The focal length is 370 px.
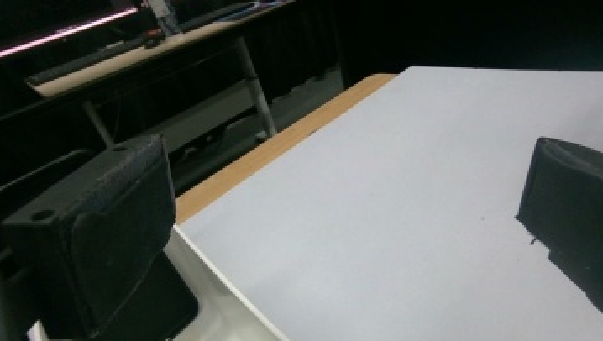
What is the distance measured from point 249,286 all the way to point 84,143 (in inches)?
70.74

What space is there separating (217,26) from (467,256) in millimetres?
1275

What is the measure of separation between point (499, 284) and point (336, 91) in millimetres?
2243

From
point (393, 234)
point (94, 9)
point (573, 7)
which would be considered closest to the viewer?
point (393, 234)

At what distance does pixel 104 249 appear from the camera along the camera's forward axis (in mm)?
68

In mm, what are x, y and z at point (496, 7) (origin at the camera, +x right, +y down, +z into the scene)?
(580, -485, 1040)

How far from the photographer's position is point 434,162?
1.368 feet

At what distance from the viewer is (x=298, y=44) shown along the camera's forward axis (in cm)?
248.8

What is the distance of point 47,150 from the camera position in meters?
1.72

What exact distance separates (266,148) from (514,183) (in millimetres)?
373

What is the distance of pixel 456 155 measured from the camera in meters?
0.41

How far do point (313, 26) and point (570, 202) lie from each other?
265.7 cm

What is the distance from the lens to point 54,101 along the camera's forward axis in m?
0.94

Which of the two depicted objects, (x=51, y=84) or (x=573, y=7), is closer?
(x=573, y=7)

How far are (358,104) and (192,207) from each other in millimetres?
308

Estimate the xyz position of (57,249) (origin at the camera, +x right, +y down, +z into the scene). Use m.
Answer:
(-0.038, 0.012, 0.059)

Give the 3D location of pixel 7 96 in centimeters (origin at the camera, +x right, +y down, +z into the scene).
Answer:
(-124.5, -31.5, 160.1)

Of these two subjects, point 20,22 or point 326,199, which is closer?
point 326,199

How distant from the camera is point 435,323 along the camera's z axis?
255 millimetres

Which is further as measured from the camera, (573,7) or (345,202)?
(573,7)

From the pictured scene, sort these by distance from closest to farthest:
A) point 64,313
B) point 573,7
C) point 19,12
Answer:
point 64,313 → point 573,7 → point 19,12

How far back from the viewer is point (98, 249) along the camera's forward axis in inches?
2.58

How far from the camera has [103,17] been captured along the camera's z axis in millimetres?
1428
